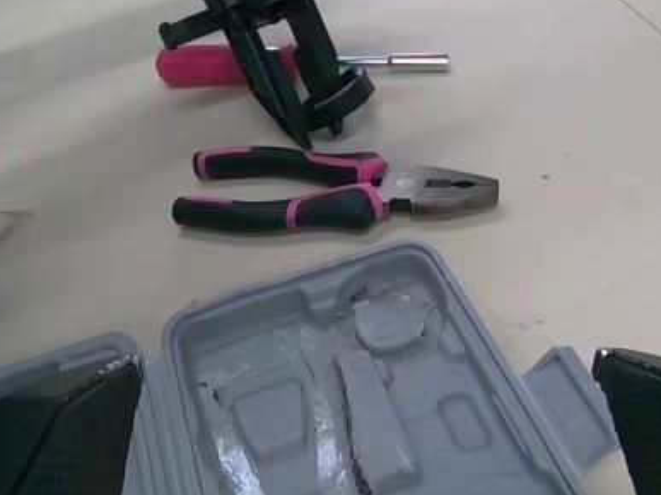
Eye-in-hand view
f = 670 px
(1) Is point x=91, y=106 more than 20 cm from where the picture was taken?
Solution: Yes.
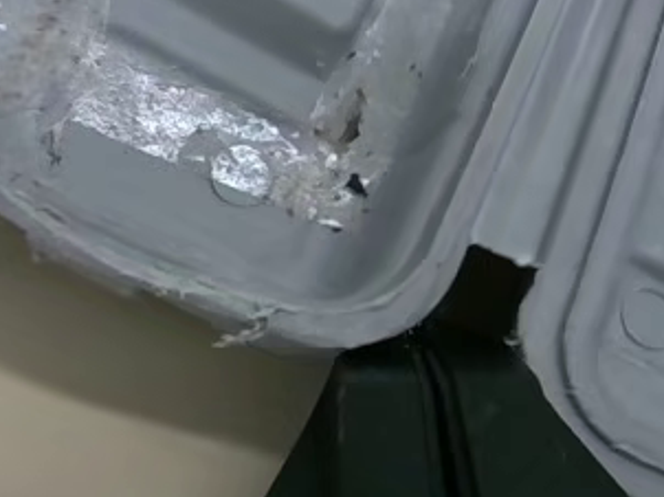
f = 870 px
(2) Is point x=201, y=271 more than 5 cm from where the picture was taken?
Solution: Yes.
